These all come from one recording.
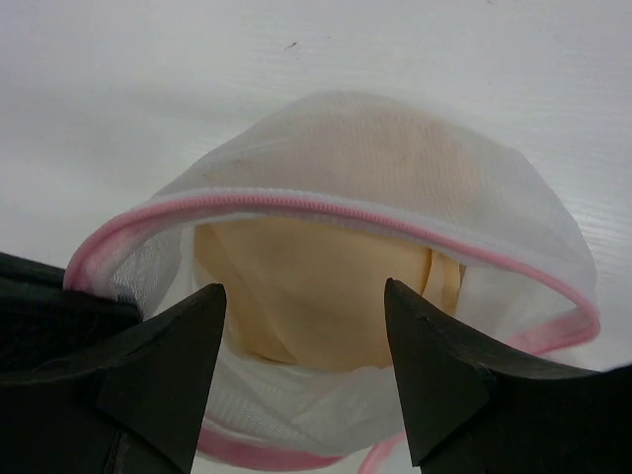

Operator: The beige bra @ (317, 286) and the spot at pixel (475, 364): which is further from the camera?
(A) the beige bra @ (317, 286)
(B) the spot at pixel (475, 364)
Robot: (A) the beige bra @ (317, 286)
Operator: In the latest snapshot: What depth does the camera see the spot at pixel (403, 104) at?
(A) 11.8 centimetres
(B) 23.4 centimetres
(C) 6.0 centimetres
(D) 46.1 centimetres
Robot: (B) 23.4 centimetres
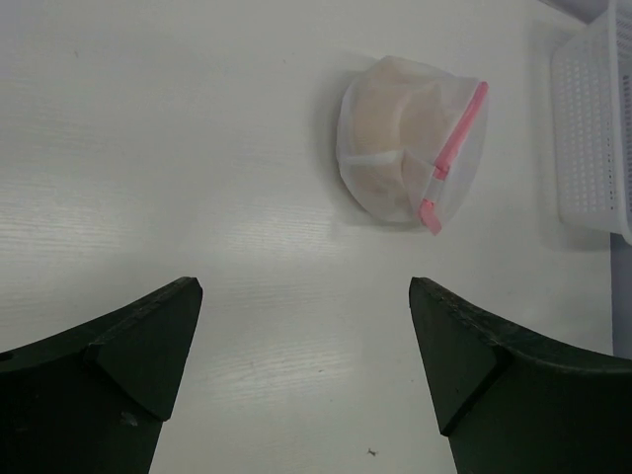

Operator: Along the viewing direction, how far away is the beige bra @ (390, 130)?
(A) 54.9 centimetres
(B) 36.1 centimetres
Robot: (B) 36.1 centimetres
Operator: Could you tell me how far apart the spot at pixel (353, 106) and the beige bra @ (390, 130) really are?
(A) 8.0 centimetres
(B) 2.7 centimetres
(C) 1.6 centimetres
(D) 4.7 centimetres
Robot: (D) 4.7 centimetres
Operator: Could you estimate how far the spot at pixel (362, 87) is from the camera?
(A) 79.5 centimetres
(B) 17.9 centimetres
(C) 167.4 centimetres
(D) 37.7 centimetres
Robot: (D) 37.7 centimetres
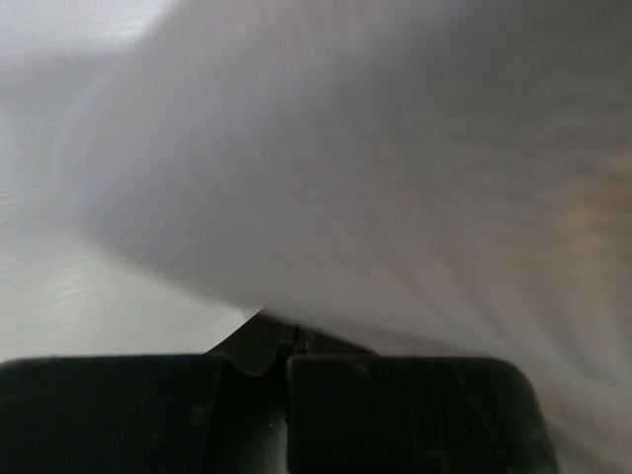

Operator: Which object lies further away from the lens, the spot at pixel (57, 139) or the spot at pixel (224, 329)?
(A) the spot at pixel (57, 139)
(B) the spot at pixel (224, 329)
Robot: (B) the spot at pixel (224, 329)
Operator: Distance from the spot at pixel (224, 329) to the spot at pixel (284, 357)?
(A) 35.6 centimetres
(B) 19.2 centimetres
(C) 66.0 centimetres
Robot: (B) 19.2 centimetres
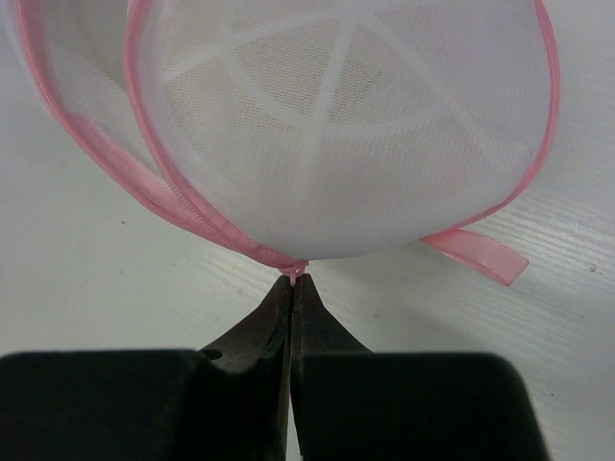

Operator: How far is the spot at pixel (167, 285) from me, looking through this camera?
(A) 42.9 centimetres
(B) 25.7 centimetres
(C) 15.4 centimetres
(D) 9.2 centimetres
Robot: (B) 25.7 centimetres
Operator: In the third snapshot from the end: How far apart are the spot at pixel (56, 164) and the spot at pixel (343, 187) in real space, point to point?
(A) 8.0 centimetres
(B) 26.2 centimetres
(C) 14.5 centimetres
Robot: (B) 26.2 centimetres
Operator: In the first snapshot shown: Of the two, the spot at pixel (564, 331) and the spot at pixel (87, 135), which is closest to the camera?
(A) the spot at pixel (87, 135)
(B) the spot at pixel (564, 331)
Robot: (B) the spot at pixel (564, 331)
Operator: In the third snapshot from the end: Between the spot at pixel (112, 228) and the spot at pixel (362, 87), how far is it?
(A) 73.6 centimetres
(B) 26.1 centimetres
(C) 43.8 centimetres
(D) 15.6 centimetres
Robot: (B) 26.1 centimetres
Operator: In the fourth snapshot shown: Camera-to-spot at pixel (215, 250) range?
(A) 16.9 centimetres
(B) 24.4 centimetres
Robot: (B) 24.4 centimetres
